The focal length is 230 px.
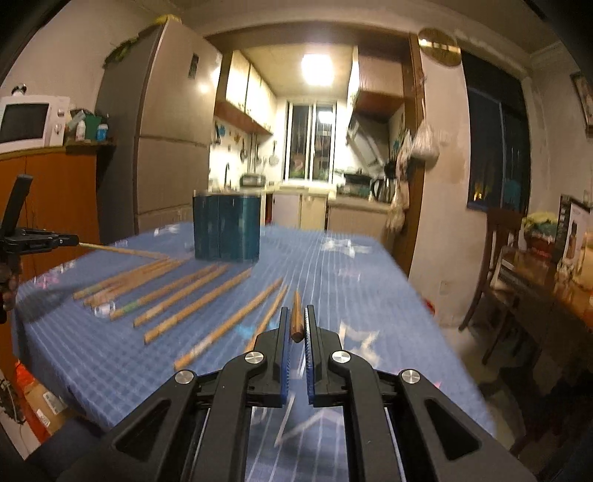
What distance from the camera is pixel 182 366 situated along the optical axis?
0.567ft

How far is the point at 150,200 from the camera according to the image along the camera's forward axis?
0.867 m

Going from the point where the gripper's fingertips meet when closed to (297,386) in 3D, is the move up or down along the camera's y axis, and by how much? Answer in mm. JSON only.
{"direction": "down", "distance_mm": 76}

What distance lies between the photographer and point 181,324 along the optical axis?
0.779 feet

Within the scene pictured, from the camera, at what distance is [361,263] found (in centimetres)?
49.0

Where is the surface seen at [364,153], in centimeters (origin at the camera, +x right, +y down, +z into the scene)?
(81.3, -116.5, 243.4)

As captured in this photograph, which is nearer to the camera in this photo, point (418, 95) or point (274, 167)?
point (418, 95)

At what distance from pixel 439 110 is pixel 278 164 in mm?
2679

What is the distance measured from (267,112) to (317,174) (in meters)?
1.271

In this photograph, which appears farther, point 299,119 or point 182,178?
point 299,119

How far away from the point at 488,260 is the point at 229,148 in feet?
9.953

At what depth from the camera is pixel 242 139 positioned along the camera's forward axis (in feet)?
9.852

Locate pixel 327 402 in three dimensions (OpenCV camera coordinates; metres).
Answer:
(0.011, 0.052, 0.066)

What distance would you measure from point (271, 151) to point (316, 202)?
117.6cm

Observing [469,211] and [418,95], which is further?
[469,211]

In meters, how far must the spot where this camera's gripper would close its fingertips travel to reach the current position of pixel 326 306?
0.183

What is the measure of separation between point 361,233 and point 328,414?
1570 millimetres

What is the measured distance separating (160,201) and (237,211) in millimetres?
751

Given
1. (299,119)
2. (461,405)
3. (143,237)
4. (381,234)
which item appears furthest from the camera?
(299,119)

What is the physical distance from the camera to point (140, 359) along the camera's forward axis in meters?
0.167

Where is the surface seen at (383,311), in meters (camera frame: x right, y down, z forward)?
(0.121, 0.082, 0.293)

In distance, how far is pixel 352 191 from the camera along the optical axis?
206.3 centimetres

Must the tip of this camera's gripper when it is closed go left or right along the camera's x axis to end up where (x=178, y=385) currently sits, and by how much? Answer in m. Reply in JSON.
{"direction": "left", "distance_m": 0.041}

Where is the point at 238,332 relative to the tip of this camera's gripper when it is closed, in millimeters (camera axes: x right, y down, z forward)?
(-64, 52, 108)

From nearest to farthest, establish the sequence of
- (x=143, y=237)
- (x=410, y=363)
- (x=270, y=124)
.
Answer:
(x=410, y=363), (x=143, y=237), (x=270, y=124)

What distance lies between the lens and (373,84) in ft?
4.216

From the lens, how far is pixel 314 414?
140mm
